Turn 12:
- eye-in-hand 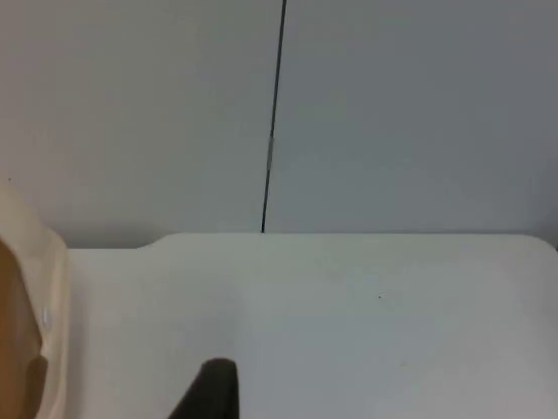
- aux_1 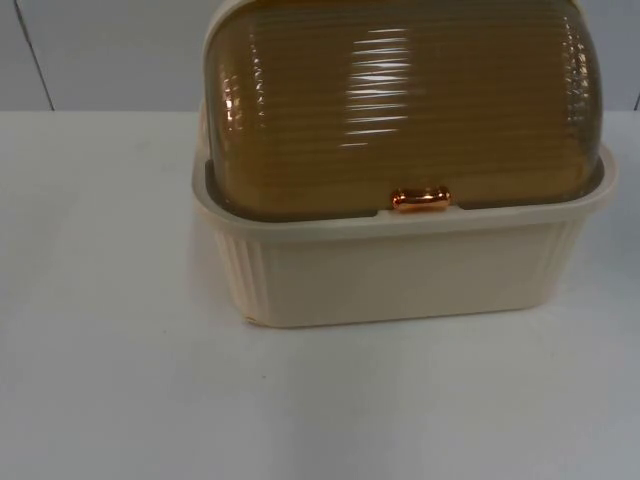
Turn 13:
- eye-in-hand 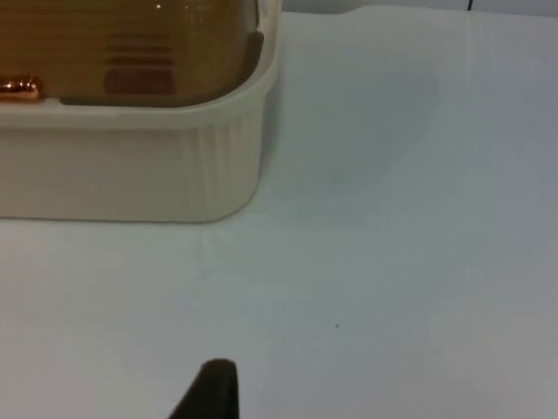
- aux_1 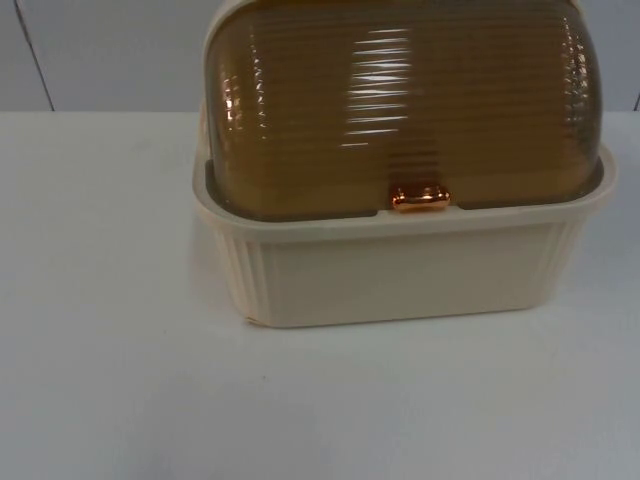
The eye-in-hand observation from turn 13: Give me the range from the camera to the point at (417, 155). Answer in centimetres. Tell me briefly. 56.3 centimeters, roughly.
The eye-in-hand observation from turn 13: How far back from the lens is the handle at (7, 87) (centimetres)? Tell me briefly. Maybe 39.5 centimeters.
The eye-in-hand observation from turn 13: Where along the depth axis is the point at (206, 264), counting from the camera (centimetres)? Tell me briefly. Close to 47.7 centimeters.
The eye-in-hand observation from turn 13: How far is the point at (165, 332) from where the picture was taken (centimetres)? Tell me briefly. Depth: 43.5 centimeters.
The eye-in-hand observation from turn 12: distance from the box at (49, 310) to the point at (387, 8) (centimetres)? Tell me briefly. Straight line: 40.3 centimeters.
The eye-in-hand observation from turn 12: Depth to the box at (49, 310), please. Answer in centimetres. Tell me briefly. 45.4 centimeters.
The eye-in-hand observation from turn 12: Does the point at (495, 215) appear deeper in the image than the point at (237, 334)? Yes.
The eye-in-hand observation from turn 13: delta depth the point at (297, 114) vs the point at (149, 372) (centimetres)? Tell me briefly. Estimated 19.2 centimeters.
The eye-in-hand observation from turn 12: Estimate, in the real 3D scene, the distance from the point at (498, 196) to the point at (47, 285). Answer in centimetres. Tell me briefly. About 54.3 centimeters.
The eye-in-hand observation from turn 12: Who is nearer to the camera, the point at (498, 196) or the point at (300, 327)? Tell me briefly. The point at (300, 327), it seems.
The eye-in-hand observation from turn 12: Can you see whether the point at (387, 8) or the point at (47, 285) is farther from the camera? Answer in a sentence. The point at (387, 8) is more distant.
